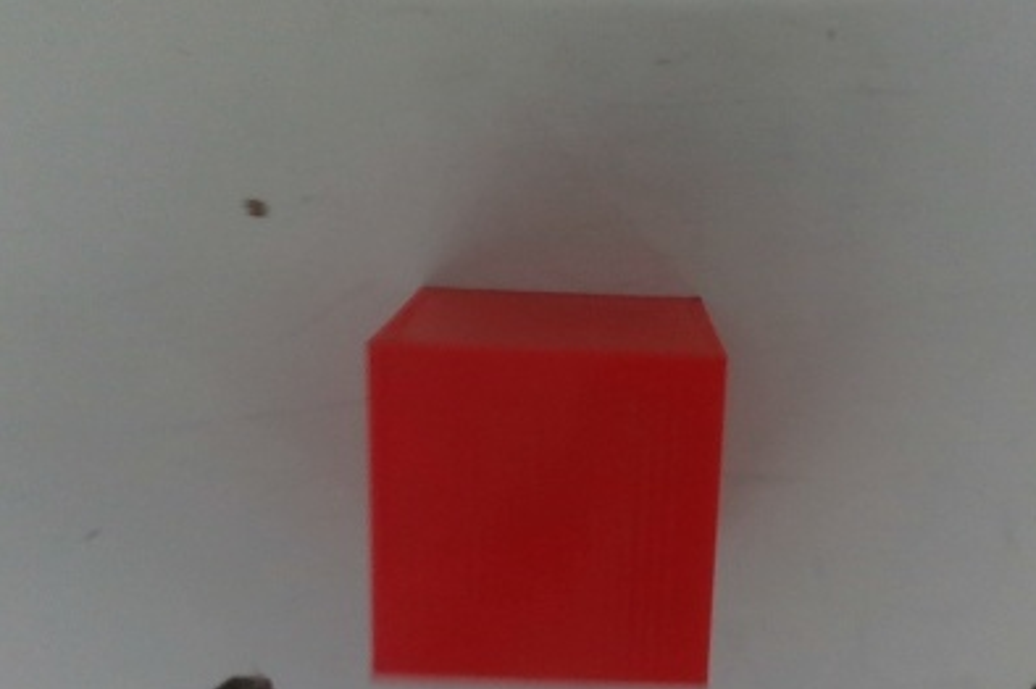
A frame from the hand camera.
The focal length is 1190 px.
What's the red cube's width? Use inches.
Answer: 1.8 in
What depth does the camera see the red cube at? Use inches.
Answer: 6.2 in
